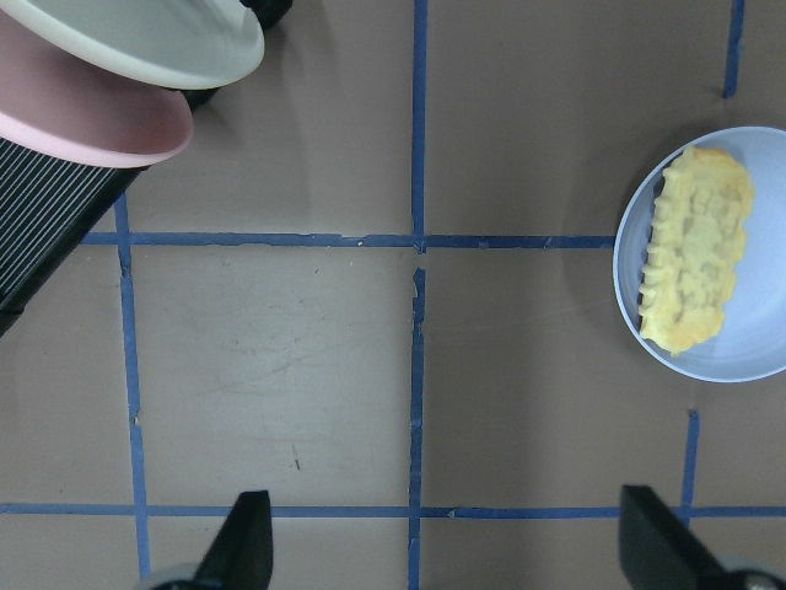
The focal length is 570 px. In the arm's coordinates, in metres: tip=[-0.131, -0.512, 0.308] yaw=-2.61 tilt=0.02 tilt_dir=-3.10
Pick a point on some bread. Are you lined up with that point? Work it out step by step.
Bread: pixel (705, 202)
Going straight down, the gripper lands at: (408, 320)
Error right in the image ≈ 0.215 m
Error up in the image ≈ 0.090 m
Image right, in the arm's axes = (cos(yaw), sin(yaw)) = (cos(-2.61), sin(-2.61)) = (-0.862, -0.507)
Image up, in the arm's axes = (-sin(yaw), cos(yaw)) = (0.507, -0.862)
Move = error right × image right + error up × image up = 0.215 × (-0.862, -0.507) + 0.090 × (0.507, -0.862) = (-0.140, -0.187) m
Target = tip + move = (-0.131, -0.512) + (-0.140, -0.187) = (-0.271, -0.699) m
Distance to move = √((-0.140)² + (-0.187)²) = 0.234 m
Lined up (within 0.02 m)? 0.234 ≥ 0.02, so no
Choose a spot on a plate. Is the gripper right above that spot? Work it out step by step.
Plate: pixel (749, 347)
Going straight down, the gripper lands at: (408, 320)
Error right in the image ≈ 0.283 m
Error up in the image ≈ -0.028 m
Image right, in the arm's axes = (cos(yaw), sin(yaw)) = (cos(-2.61), sin(-2.61)) = (-0.862, -0.507)
Image up, in the arm's axes = (-sin(yaw), cos(yaw)) = (0.507, -0.862)
Move = error right × image right + error up × image up = 0.283 × (-0.862, -0.507) + (-0.028) × (0.507, -0.862) = (-0.258, -0.119) m
Target = tip + move = (-0.131, -0.512) + (-0.258, -0.119) = (-0.389, -0.631) m
Distance to move = √((-0.258)² + (-0.119)²) = 0.284 m
Lined up (within 0.02 m)? 0.284 ≥ 0.02, so no
